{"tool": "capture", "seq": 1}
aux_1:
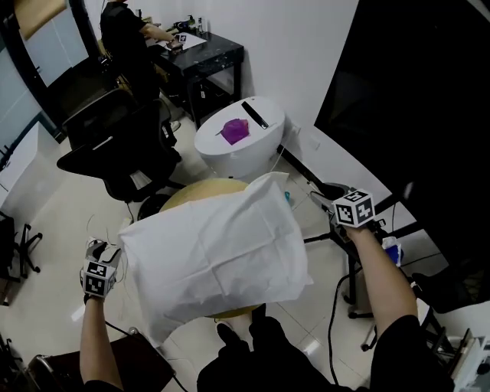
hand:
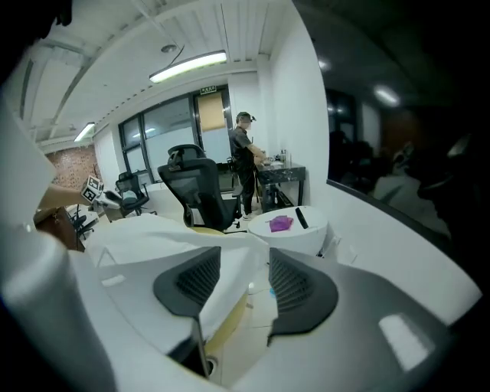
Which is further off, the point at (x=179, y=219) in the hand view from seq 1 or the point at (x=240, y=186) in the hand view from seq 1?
point at (x=179, y=219) in the hand view from seq 1

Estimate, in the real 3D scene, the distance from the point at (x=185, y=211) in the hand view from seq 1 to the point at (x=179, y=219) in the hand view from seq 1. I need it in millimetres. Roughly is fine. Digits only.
1341

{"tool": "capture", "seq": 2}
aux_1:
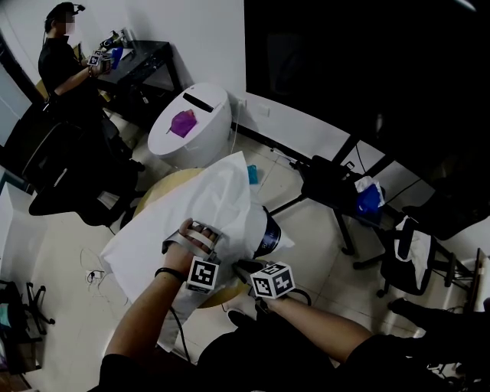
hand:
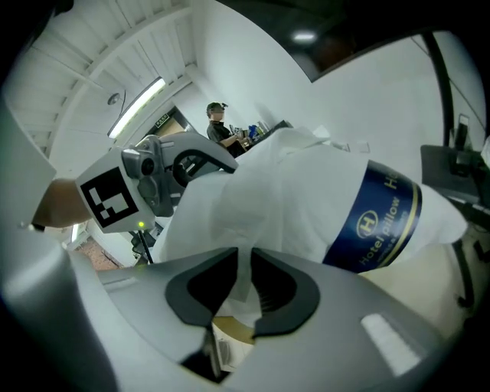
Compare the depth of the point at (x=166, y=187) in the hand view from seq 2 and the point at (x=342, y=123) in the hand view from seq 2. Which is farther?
point at (x=342, y=123) in the hand view from seq 2

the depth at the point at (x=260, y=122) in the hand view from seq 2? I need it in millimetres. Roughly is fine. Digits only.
1610

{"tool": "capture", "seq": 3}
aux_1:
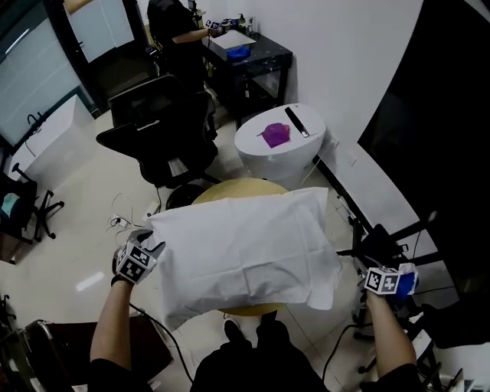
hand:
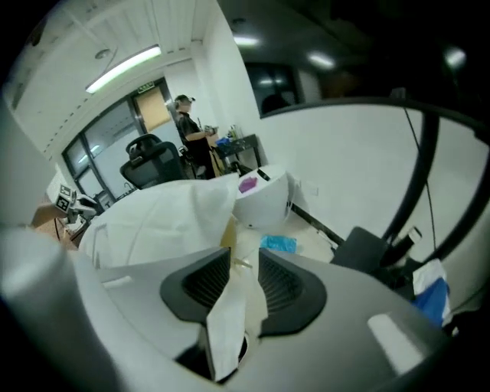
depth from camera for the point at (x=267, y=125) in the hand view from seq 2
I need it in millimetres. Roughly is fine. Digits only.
1566

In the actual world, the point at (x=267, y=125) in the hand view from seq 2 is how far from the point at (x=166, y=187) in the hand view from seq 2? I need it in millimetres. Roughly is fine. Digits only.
1804

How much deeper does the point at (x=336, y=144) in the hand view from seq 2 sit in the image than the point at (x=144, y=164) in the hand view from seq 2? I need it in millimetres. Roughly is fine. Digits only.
768

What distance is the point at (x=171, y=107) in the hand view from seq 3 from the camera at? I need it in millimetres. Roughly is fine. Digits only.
1925

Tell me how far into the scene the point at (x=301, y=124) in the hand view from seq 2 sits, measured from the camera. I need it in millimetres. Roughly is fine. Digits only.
1058

